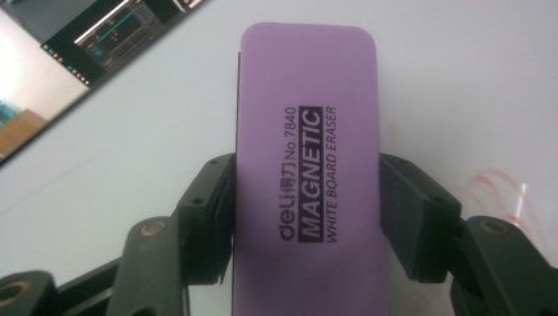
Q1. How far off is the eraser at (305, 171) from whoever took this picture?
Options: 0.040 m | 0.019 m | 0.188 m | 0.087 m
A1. 0.087 m

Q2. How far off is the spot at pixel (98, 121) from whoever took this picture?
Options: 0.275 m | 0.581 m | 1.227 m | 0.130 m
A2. 0.130 m

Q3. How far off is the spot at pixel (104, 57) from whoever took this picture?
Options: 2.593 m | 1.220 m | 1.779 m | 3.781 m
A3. 1.220 m

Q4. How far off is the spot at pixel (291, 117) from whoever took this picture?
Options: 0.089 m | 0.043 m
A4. 0.089 m

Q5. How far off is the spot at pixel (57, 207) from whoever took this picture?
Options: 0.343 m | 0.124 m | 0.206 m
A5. 0.124 m

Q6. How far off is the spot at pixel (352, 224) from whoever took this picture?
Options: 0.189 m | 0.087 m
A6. 0.087 m

